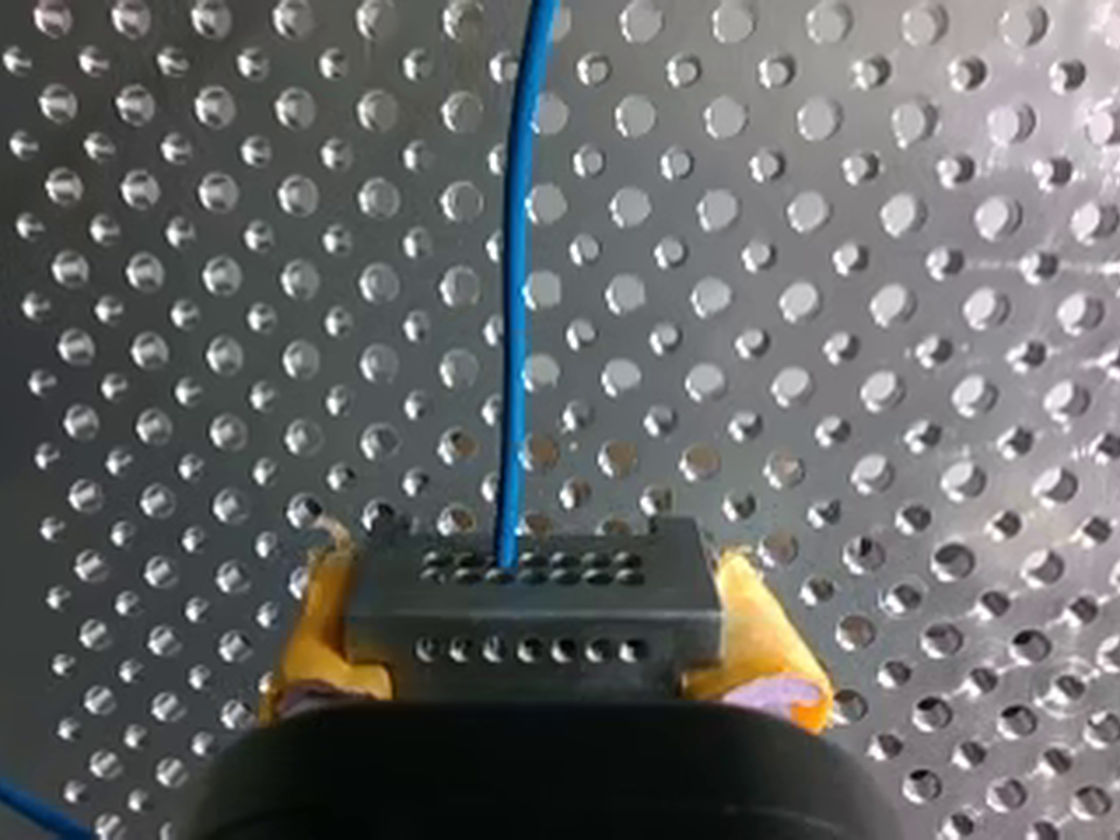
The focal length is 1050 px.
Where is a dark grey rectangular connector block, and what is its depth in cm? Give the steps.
Location: (579, 624)
Endpoints: (348, 609), (719, 609)
Apparent size = 719 - 348 = 371 px
Real size: about 4.0 cm
Distance from the camera = focal length * real size / apparent size = 1050 * 4.0 / 371 = 11.3 cm
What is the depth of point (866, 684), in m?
0.26
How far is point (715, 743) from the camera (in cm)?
8.2
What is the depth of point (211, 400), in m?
0.27
